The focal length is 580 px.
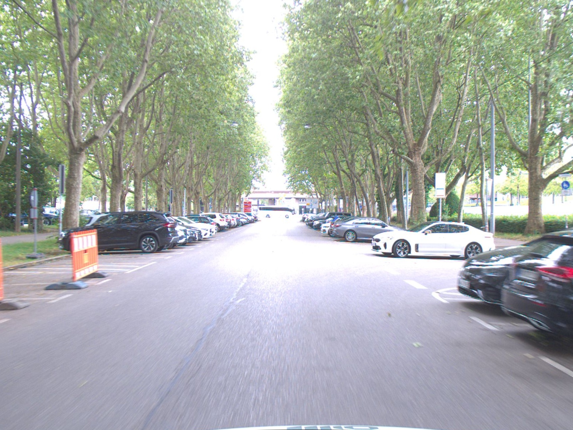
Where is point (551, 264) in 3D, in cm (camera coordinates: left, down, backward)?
(-315, 56, -679)

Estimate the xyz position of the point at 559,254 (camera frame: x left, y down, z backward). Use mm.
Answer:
(-3300, 457, -6903)

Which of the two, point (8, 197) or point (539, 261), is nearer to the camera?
point (539, 261)

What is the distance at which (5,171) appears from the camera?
131ft

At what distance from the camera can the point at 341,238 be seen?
110ft

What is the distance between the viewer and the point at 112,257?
74.7 feet

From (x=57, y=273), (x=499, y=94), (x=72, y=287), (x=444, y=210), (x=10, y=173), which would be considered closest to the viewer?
(x=72, y=287)

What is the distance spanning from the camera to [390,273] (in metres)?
15.2

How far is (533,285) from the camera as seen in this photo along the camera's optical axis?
7134 mm

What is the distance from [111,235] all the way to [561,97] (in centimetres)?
2282

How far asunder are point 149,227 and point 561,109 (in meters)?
20.6

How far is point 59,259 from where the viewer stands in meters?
21.9

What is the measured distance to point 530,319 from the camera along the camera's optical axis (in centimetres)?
699

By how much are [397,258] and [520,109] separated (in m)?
27.6

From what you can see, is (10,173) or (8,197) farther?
(10,173)

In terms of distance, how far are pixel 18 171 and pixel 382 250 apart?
27024 millimetres

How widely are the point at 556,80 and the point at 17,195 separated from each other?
33544mm

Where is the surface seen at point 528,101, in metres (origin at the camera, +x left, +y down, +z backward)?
(-17.59, -7.83, -41.47)

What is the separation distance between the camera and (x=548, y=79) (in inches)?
1155

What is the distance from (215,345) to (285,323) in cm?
155

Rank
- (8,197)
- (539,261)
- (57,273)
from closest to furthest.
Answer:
(539,261), (57,273), (8,197)

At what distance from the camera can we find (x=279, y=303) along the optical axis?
997cm
